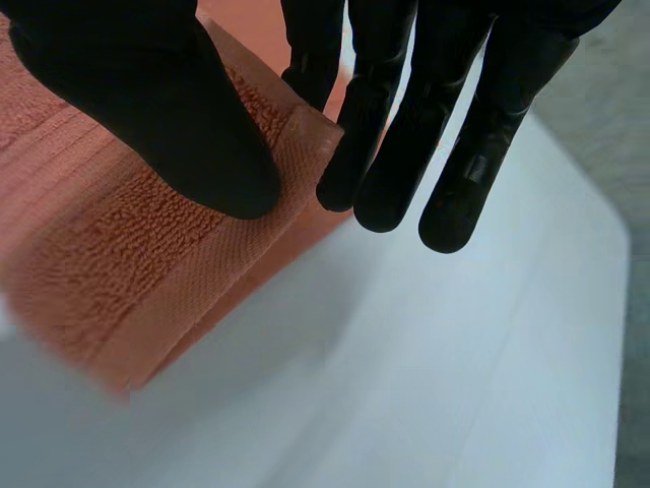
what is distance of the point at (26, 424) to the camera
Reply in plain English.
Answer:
The depth is 149 millimetres.
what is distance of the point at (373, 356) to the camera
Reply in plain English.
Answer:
The depth is 235 millimetres.
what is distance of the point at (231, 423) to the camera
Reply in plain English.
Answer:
The depth is 186 millimetres.
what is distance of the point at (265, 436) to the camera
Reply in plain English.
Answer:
The depth is 192 millimetres.
